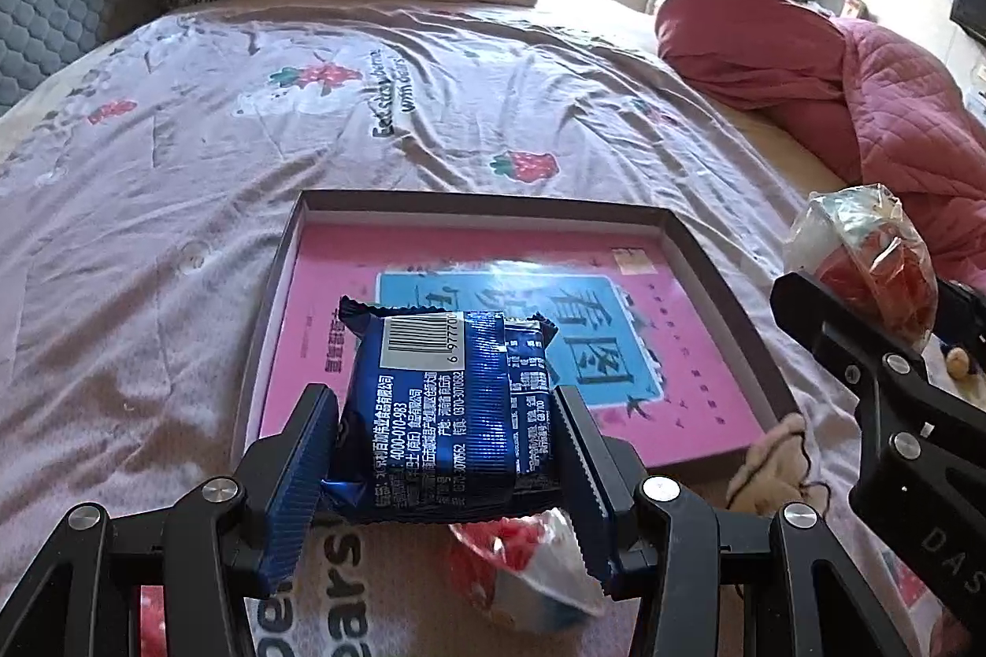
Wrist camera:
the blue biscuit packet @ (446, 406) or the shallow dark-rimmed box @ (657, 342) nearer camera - the blue biscuit packet
